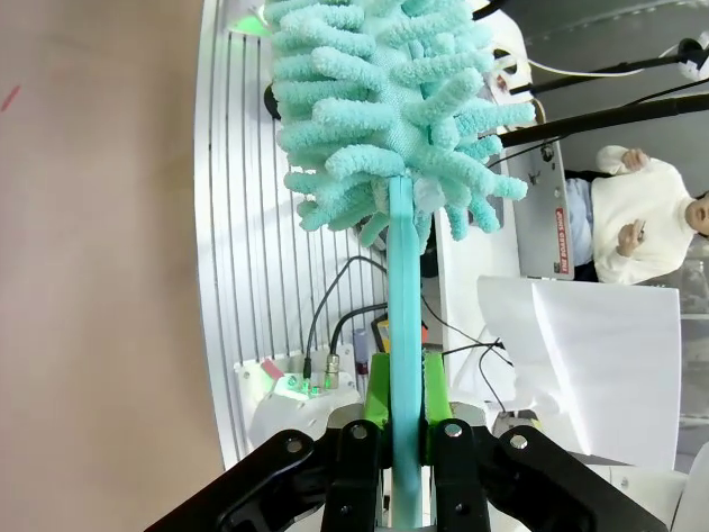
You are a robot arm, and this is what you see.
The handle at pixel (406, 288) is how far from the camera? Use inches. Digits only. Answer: 5.0
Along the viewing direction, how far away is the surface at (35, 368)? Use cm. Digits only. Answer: 32.8
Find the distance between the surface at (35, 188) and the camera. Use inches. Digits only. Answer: 13.2
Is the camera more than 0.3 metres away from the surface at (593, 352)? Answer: yes
